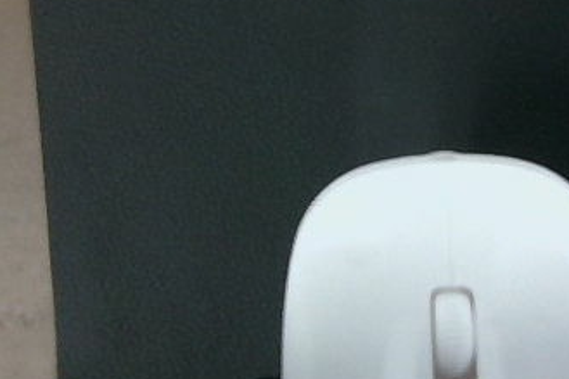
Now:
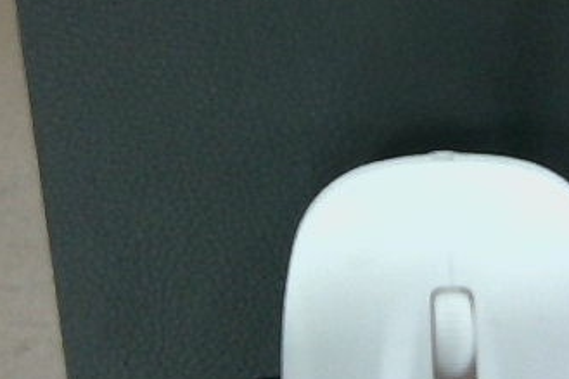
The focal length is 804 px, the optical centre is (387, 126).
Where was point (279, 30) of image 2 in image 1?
[235, 20]
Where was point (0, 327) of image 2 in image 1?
[1, 251]
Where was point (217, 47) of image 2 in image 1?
[186, 32]
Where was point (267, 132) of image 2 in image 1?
[223, 100]
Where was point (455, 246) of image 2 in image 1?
moved
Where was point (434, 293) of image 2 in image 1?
moved
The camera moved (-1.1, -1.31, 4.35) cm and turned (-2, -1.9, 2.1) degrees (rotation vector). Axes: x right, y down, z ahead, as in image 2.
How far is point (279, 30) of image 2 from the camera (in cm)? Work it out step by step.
Match in image 1: (235, 20)
Lens distortion: small
With the camera's turn undone = (235, 20) rotated by (2, 1.9, -2.1) degrees = (257, -3)
Disparity in y = -3 − 30 = -33 px
Pixels from centre = -3 − 126 = -129 px
Depth = (focal length × move down − pixels from centre × move ahead) / disparity = (804 × (-1.31) − (-129) × 4.35) / (-33) = (-1053.24 − (-561.15)) / (-33) = -492.09 / (-33) = 14.9 cm
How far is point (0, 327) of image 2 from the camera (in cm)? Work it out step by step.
Match in image 1: (1, 251)
Lens distortion: small
With the camera's turn undone = (1, 251) rotated by (2, 1.9, -2.1) degrees = (39, 234)
Disparity in y = 234 − 327 = -93 px
Pixels from centre = 234 − 126 = 108 px
Depth = (focal length × move down − pixels from centre × move ahead) / disparity = (804 × (-1.31) − 108 × 4.35) / (-93) = (-1053.24 − 469.8) / (-93) = -1523.04 / (-93) = 16.4 cm
